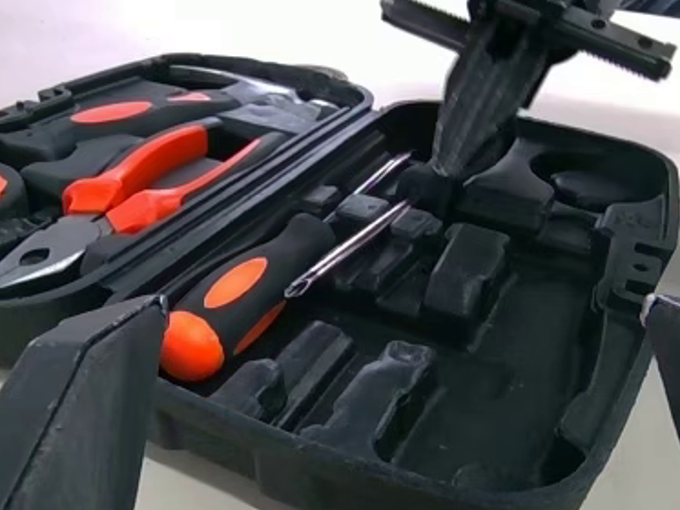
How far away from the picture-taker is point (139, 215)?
257 mm

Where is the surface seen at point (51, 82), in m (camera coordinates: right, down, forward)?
(-0.183, -0.109, 0.463)

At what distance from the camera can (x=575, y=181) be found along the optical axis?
0.321 metres

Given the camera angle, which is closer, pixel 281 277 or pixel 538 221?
pixel 281 277

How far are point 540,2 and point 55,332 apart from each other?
236mm

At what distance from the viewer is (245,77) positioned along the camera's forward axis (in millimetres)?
407

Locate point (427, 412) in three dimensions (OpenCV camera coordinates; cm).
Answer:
(2.4, 4.4, 20.1)

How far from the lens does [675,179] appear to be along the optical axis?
30.1cm

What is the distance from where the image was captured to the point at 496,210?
287 millimetres

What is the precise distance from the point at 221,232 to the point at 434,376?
0.287 feet

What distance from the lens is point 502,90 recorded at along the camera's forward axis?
0.280 m

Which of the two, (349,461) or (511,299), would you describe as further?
(511,299)

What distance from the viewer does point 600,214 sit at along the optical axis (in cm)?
30.7

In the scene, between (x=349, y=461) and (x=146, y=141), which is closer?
(x=349, y=461)

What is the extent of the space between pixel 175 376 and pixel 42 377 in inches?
5.35

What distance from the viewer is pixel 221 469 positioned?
191 millimetres

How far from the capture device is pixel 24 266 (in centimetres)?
23.1

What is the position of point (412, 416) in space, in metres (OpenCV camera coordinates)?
(0.020, 0.044, 0.193)

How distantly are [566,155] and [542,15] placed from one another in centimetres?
9.0

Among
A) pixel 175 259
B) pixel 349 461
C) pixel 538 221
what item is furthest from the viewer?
pixel 538 221

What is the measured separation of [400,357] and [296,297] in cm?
4.7

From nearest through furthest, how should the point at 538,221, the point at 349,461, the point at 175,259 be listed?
1. the point at 349,461
2. the point at 175,259
3. the point at 538,221

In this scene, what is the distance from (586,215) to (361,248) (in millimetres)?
101
